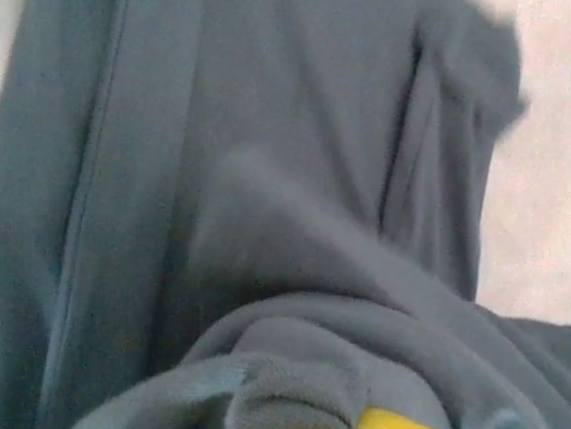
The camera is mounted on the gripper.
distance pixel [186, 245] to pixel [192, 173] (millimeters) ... 33
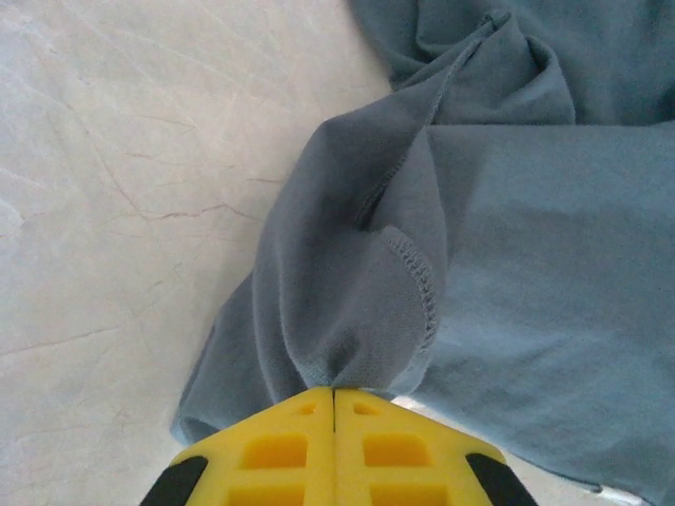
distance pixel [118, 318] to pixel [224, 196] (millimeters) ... 70
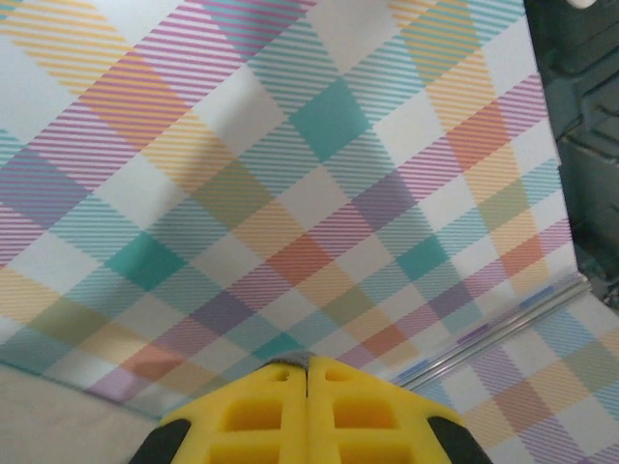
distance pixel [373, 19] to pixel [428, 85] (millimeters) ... 123
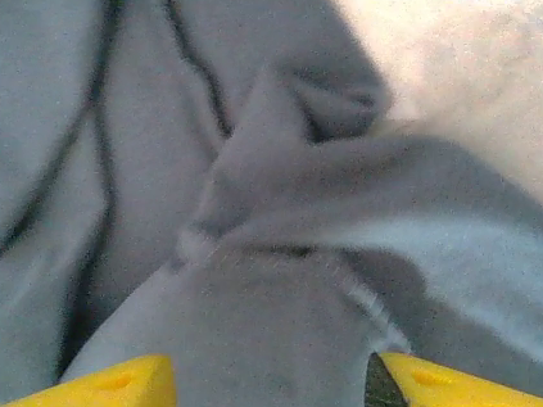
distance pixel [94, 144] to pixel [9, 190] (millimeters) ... 43
